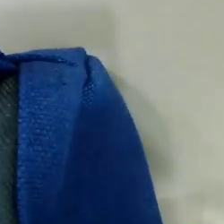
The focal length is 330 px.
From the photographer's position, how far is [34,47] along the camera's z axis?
0.140m

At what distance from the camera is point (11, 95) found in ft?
0.271

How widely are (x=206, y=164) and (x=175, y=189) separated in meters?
0.021

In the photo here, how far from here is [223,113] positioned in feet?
0.529

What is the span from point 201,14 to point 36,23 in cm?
7.8

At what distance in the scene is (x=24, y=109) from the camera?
0.269 feet

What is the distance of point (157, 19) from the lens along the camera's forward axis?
0.487ft

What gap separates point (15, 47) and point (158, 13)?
67 millimetres

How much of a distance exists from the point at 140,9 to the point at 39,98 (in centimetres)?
8.3

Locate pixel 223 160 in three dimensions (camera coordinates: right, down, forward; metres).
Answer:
(0.060, 0.024, 0.165)

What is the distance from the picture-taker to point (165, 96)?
0.154 m

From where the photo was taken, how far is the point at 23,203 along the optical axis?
0.254 ft

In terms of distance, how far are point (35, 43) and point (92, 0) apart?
32 mm

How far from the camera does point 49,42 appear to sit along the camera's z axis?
0.141m

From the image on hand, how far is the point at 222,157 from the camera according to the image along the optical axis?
0.541 feet

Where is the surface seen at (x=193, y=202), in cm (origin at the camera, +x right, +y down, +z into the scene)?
(4.4, 4.7, 16.6)

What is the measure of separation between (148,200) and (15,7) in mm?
99

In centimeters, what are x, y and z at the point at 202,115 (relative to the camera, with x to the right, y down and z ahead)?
(4.6, 0.1, 15.9)
